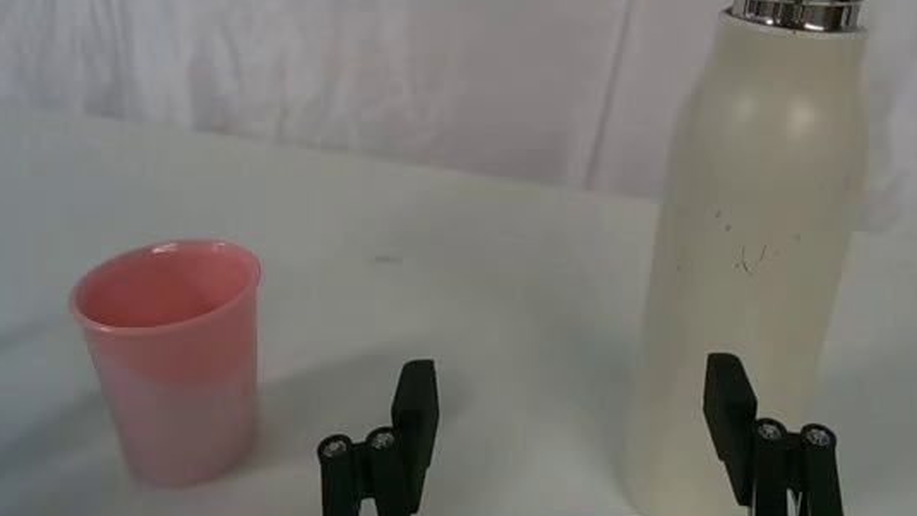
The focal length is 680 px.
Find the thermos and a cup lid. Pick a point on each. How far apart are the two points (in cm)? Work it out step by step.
Thermos: pixel (756, 252), depth ≈ 21.8 cm
Cup lid: pixel (168, 355), depth ≈ 24.7 cm
Offset in the image plane ≈ 21.2 cm
Depth offset = 24.7 - 21.8 = 2.9 cm
Total distance = √(offset in the image plane² + depth offset²) = √(21.2² + 2.9²) = 21.4 cm
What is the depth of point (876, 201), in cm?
59.7
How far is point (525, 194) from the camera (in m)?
0.568
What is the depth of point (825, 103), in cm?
20.3
